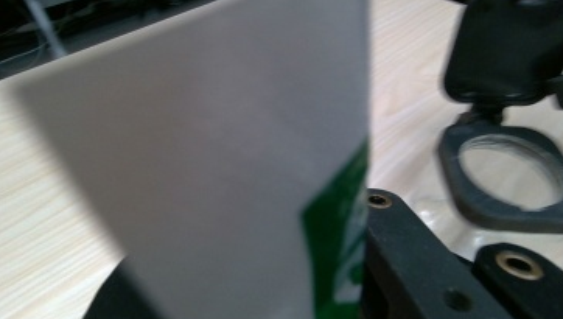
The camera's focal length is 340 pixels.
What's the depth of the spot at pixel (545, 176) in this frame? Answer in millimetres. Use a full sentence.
Looking through the camera, the spot at pixel (545, 176) is about 212 mm away.
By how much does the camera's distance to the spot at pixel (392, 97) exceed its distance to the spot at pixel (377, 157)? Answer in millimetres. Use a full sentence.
The front-to-back separation from the spot at pixel (377, 157) back to the spot at pixel (392, 97) is 59 mm.
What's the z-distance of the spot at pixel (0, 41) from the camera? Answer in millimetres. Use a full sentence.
The z-distance from the camera to the spot at pixel (0, 41) is 1464 mm.
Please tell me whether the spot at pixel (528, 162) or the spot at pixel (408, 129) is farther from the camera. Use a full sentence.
In terms of distance to the camera, between the spot at pixel (528, 162) and the spot at pixel (408, 129) the larger belongs to the spot at pixel (408, 129).
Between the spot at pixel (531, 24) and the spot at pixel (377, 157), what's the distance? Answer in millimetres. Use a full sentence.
The vector from the spot at pixel (531, 24) to the spot at pixel (377, 157) has a length of 156 mm.
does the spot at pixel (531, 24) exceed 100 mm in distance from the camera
Yes.
